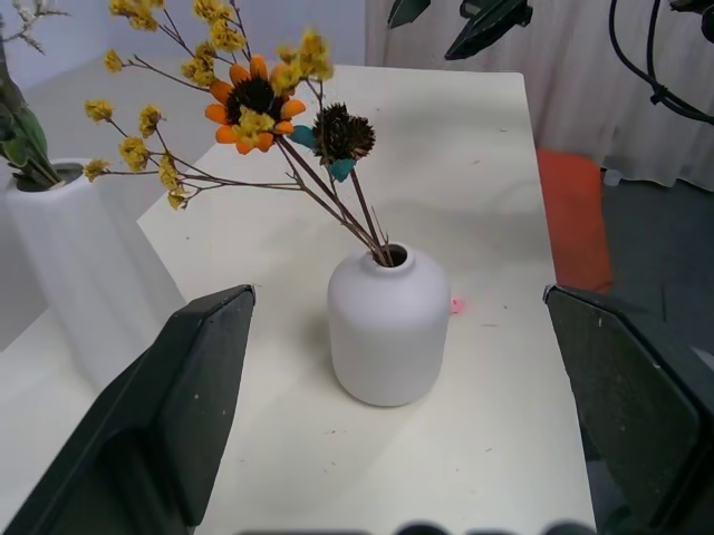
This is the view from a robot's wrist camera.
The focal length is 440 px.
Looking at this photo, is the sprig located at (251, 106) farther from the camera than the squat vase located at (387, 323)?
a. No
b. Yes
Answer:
a.
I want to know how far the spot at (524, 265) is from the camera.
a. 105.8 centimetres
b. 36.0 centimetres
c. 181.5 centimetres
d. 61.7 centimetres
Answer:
b.
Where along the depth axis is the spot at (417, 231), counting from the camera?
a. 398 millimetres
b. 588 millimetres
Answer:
a.
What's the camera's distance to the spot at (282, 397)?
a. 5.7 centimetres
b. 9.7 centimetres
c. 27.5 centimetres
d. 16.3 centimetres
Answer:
c.
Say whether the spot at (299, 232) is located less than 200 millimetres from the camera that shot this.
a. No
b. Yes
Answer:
a.
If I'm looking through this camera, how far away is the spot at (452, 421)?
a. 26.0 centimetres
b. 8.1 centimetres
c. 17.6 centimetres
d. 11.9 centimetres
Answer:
a.
